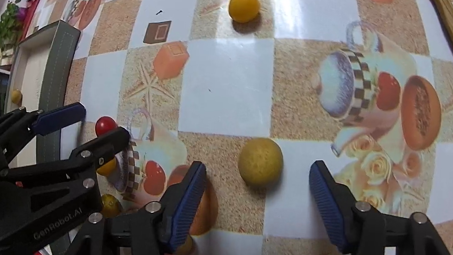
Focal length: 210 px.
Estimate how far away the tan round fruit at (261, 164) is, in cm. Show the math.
True size ≈ 2.5 cm
Edges: (237, 164), (283, 164)
Size in the image = 283 - 237 = 46 px
Distance = focal length × true size / size in the image = 210 × 2.5 / 46 = 11.4 cm
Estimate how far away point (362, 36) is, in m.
0.128
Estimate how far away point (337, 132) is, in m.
0.124
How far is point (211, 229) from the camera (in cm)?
12.8
